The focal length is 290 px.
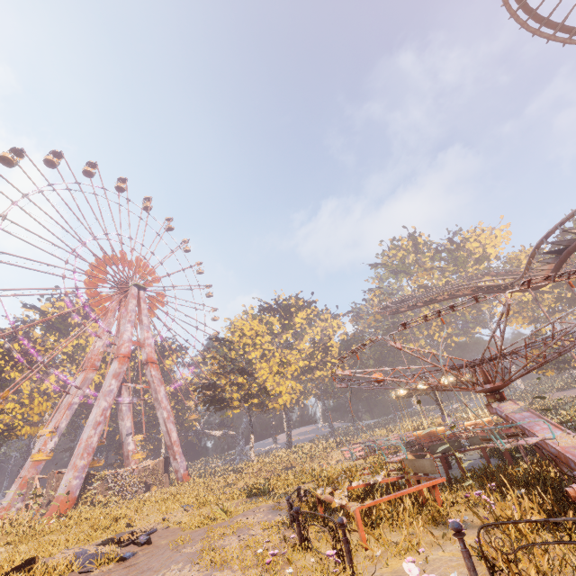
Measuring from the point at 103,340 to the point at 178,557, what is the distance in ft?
117

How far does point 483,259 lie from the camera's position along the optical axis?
182 feet

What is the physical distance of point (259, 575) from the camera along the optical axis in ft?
16.9

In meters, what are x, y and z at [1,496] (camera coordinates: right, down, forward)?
(-70.73, 51.41, 71.06)

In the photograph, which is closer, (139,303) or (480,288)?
(480,288)

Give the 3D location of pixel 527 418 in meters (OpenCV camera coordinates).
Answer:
(6.22, 3.37, 7.47)

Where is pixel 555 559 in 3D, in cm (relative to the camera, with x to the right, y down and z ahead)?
(354, 358, 380)

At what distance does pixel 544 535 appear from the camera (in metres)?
4.45

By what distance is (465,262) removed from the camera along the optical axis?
2170 inches

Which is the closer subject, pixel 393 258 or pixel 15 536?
pixel 15 536

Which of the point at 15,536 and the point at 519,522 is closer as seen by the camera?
the point at 519,522

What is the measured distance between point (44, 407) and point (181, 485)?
19.3 m

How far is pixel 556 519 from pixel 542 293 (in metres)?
61.1

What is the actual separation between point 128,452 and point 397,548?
45.0 m

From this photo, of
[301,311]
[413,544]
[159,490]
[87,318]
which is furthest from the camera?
[87,318]

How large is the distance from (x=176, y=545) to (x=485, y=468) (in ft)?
31.8

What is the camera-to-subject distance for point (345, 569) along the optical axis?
15.5 ft

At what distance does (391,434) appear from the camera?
42688 mm

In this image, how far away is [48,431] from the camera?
1121 inches

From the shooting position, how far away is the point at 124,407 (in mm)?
40062

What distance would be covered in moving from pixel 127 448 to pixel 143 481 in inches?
292

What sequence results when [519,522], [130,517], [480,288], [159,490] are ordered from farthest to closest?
[159,490] → [480,288] → [130,517] → [519,522]

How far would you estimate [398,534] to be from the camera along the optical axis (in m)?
5.85
